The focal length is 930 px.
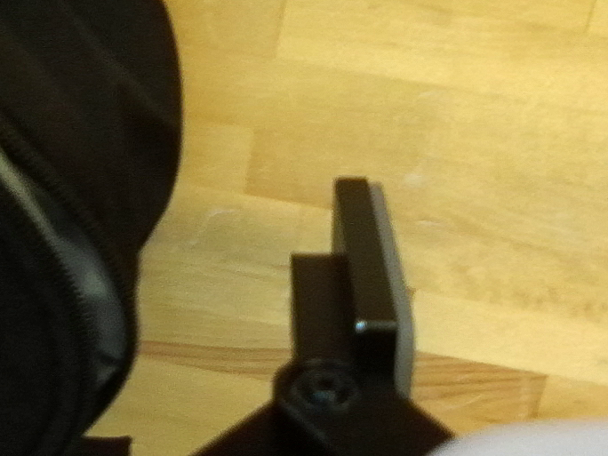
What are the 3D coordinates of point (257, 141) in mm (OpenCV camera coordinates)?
(-18, -33, 353)

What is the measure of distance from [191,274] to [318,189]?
0.213 feet

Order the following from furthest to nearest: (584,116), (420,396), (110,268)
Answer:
(420,396), (584,116), (110,268)

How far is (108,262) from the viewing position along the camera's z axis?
0.255 meters

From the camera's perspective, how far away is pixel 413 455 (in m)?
0.096

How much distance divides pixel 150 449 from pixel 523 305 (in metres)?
0.176

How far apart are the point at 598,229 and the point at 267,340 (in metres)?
0.139

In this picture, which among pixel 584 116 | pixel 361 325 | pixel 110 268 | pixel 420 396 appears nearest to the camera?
pixel 361 325

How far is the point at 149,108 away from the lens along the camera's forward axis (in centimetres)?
31.3

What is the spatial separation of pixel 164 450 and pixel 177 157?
149mm

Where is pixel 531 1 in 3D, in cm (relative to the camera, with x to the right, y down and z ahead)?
(7.9, -7.9, 32.5)

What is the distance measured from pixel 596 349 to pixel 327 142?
0.461 ft

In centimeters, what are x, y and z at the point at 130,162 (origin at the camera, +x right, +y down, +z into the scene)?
(-5.6, -2.1, 29.6)

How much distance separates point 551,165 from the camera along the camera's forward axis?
0.352 meters

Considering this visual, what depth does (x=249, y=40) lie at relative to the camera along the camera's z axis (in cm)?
33.5

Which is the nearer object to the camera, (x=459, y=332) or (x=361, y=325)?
(x=361, y=325)

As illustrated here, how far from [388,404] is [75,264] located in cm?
16.1

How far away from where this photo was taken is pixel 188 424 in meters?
0.417

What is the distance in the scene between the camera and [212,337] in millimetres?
395

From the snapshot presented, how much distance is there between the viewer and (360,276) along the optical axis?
0.121 metres

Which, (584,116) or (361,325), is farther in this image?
(584,116)

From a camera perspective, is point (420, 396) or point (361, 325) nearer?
point (361, 325)

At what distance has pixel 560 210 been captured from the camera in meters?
0.361
